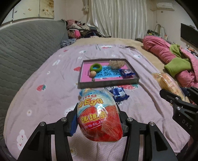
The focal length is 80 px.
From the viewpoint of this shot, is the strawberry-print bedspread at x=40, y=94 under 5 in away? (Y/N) N.
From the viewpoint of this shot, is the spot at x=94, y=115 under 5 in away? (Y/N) Y.
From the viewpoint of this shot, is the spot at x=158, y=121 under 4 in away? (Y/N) N.
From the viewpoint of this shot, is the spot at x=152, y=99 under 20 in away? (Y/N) Y.
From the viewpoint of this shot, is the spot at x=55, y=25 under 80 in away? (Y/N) Y.
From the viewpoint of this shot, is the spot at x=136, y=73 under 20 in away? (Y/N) Y.
